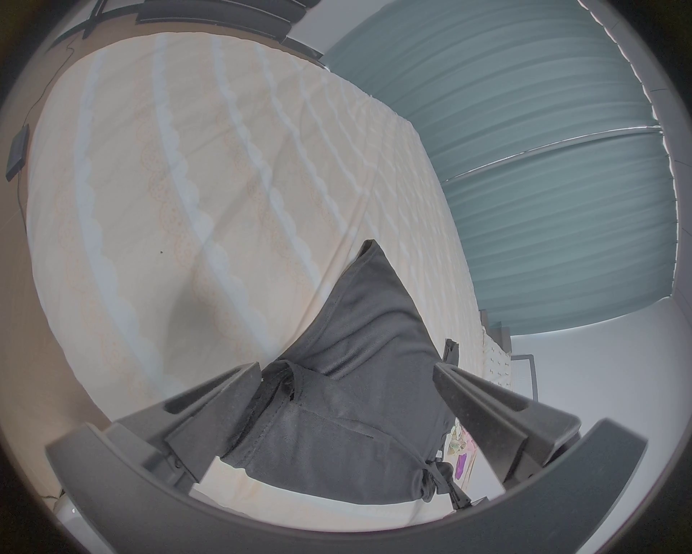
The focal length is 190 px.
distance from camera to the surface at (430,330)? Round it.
41 cm
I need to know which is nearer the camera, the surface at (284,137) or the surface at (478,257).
the surface at (284,137)
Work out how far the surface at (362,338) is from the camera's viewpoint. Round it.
22 cm
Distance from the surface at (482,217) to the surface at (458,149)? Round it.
56 cm
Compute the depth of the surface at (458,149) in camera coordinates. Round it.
111 cm
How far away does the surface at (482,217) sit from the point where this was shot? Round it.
125 cm
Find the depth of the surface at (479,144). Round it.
101 cm
